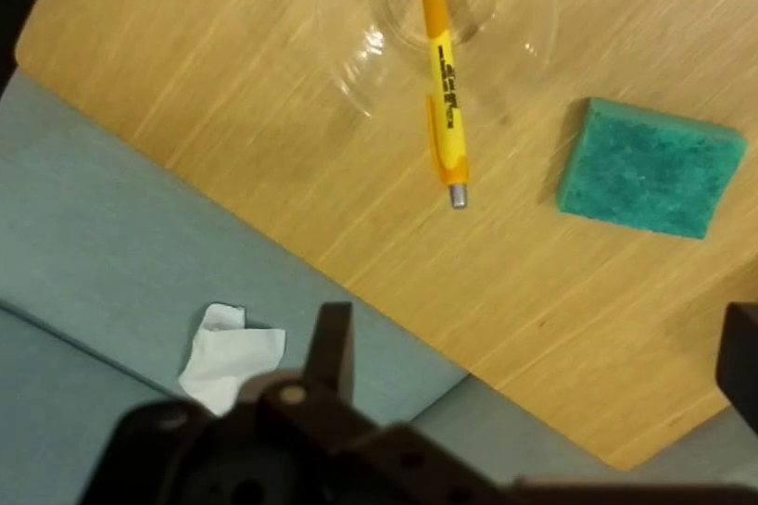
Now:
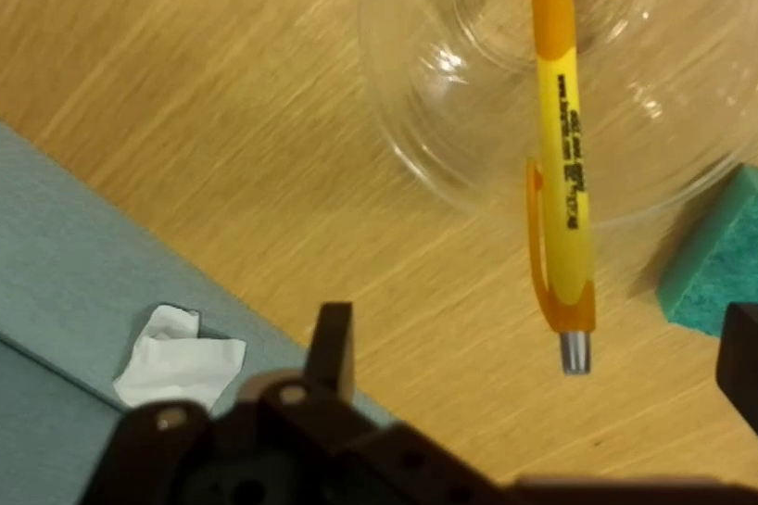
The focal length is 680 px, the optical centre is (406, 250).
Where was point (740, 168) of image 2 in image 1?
[589, 100]
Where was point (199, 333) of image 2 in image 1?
[245, 324]
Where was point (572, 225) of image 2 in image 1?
[450, 126]
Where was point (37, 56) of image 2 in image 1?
[130, 82]
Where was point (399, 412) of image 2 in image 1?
[395, 316]
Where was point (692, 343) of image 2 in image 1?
[591, 232]
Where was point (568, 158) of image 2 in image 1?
[446, 91]
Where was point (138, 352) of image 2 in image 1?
[197, 346]
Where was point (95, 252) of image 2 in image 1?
[156, 263]
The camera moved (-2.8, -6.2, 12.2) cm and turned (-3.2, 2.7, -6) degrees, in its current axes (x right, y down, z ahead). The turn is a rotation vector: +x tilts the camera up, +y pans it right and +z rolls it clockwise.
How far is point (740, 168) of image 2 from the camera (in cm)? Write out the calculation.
Match in image 1: (589, 100)
Lens distortion: small
With the camera's turn undone = (589, 100) rotated by (3.2, -2.7, 6) degrees = (574, 80)
Parallax in x = 574 - 740 = -166 px
Pixels from centre = 574 - 406 = 168 px
Depth = (focal length * move right - pixels from centre * move ahead) / parallax = (680 * (-2.8) - 168 * 12.2) / (-166) = (-1904 - 2049.6) / (-166) = -3953.6 / (-166) = 23.8 cm
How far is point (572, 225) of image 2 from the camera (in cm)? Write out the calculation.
Match in image 1: (450, 126)
Lens distortion: small
With the camera's turn undone = (450, 126) rotated by (3.2, -2.7, 6) degrees = (433, 90)
Parallax in x = 433 - 572 = -139 px
Pixels from centre = 433 - 406 = 27 px
Depth = (focal length * move right - pixels from centre * move ahead) / parallax = (680 * (-2.8) - 27 * 12.2) / (-139) = (-1904 - 329.4) / (-139) = -2233.4 / (-139) = 16.1 cm
